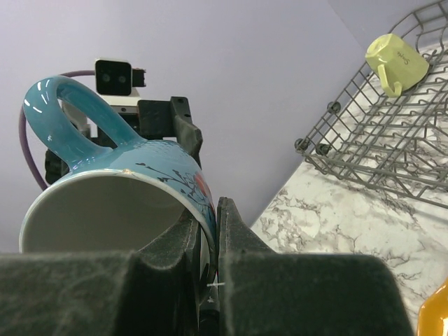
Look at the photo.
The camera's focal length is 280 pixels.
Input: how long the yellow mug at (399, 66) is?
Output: Around 127 millimeters long.
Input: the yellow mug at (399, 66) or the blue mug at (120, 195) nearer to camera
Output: The nearer one is the blue mug.
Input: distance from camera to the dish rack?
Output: I'd say 567 millimeters.
